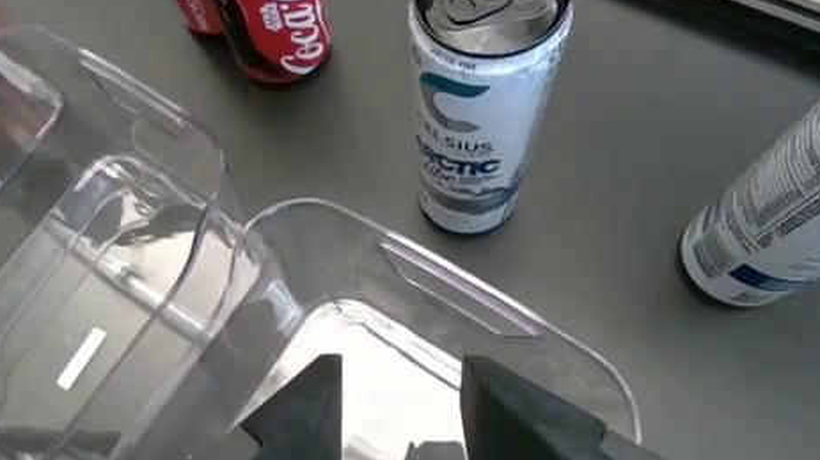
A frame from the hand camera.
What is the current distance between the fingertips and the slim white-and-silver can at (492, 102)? The Euclidean distance from the gripper fingertips to the slim white-and-silver can at (492, 102) is 135 mm.
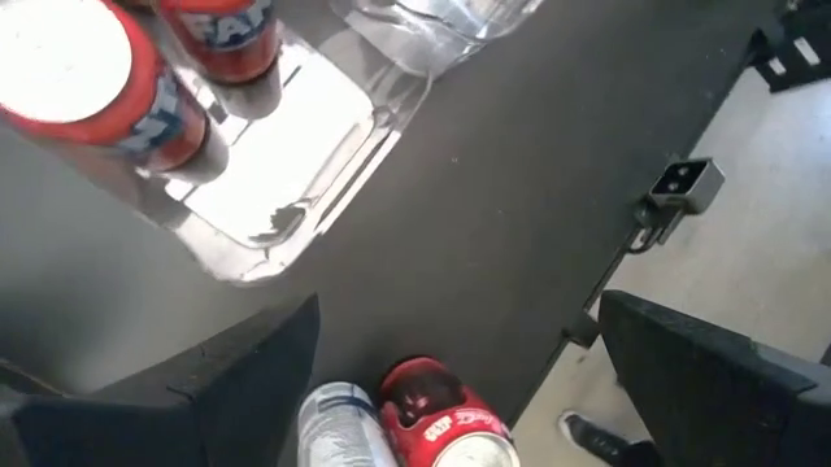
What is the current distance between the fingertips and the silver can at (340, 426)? The Euclidean distance from the gripper fingertips to the silver can at (340, 426) is 179 mm.
